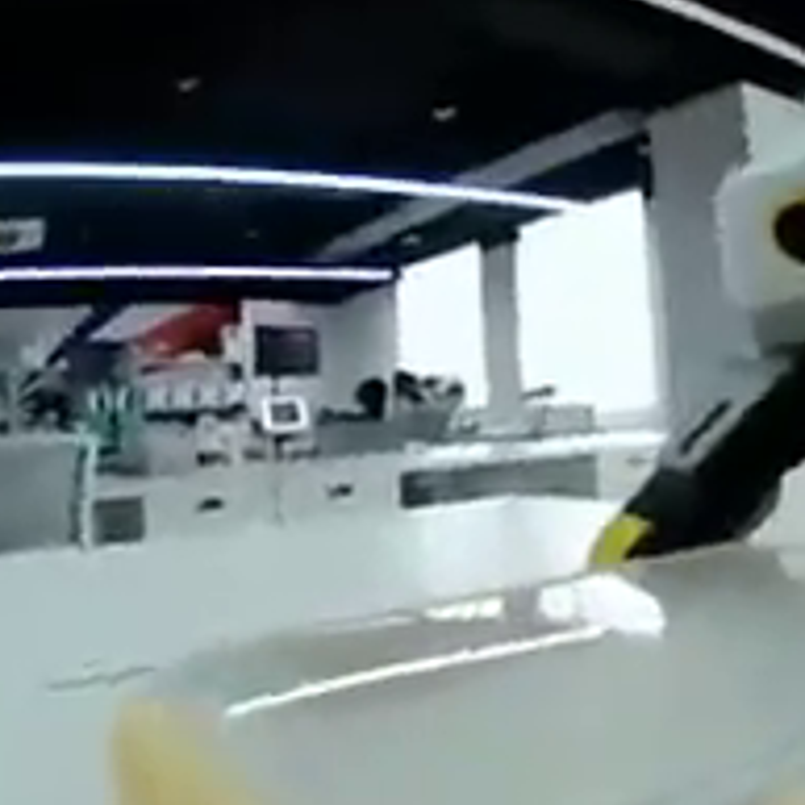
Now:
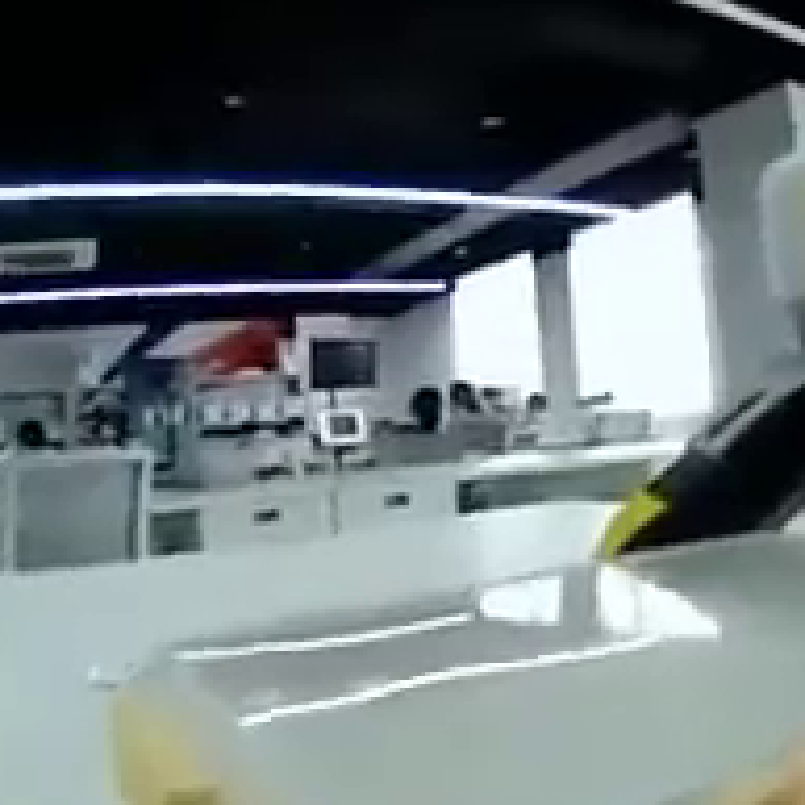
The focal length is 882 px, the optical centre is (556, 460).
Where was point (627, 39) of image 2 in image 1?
[585, 36]
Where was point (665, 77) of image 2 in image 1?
[621, 74]
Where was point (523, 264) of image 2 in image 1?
[469, 255]
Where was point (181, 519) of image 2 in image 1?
[124, 506]
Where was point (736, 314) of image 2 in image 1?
[685, 312]
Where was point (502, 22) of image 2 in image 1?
[461, 14]
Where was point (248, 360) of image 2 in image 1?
[191, 344]
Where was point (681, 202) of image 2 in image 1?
[631, 197]
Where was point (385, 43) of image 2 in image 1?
[343, 31]
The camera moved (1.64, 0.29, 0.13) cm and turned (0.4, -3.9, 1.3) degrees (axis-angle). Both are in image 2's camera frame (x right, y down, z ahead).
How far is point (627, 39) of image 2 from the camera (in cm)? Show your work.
Match in image 1: (585, 36)
Lens distortion: too large to triangulate
Estimated depth ~ 391.2 cm
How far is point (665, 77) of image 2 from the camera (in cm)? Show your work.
Match in image 1: (621, 74)
Lens distortion: too large to triangulate
Estimated depth ~ 438.7 cm
